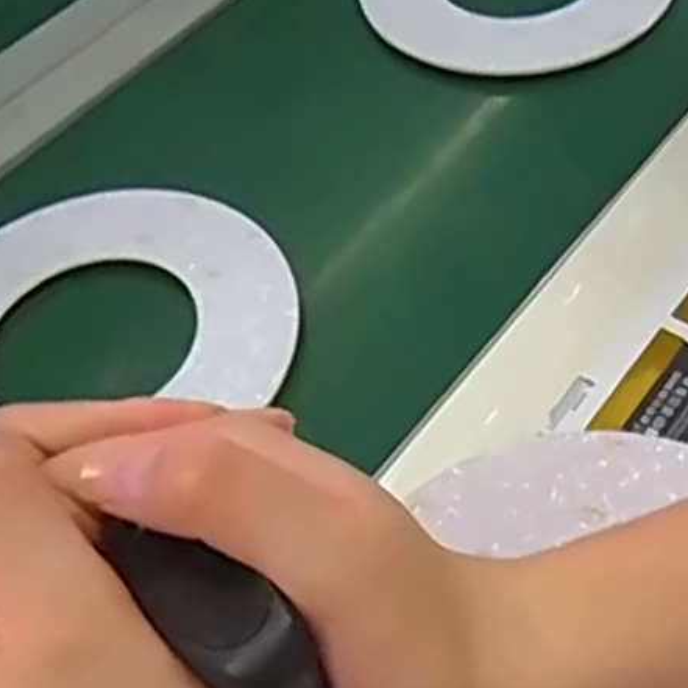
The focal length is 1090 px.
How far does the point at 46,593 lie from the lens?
20.5 cm

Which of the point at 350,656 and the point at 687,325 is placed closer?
the point at 350,656

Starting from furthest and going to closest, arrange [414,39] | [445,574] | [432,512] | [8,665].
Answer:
[414,39]
[432,512]
[445,574]
[8,665]

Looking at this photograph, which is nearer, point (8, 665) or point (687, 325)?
point (8, 665)

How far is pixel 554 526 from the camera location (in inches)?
15.11

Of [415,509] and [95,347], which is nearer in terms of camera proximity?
[415,509]

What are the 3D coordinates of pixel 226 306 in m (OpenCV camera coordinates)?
(-0.055, -0.018, 0.537)

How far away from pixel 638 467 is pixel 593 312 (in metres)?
0.12

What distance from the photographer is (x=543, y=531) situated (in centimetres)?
38.3

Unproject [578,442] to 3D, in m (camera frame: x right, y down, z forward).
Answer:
(0.087, 0.037, 0.402)

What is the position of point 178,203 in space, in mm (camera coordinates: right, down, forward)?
(-84, -72, 577)

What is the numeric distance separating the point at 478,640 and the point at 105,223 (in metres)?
0.39

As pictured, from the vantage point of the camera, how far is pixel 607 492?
0.39 meters

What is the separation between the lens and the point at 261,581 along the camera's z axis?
8.35 inches

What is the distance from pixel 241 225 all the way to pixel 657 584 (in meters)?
0.36

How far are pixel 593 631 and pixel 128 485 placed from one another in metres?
0.11

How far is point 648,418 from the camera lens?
0.46m

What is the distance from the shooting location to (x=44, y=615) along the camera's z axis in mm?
203

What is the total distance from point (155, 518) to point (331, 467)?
42 millimetres

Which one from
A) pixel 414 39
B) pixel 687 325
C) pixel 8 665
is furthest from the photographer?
pixel 414 39

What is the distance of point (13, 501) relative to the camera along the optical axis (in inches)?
8.36

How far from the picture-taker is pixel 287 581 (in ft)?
0.69

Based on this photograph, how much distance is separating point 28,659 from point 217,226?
381mm
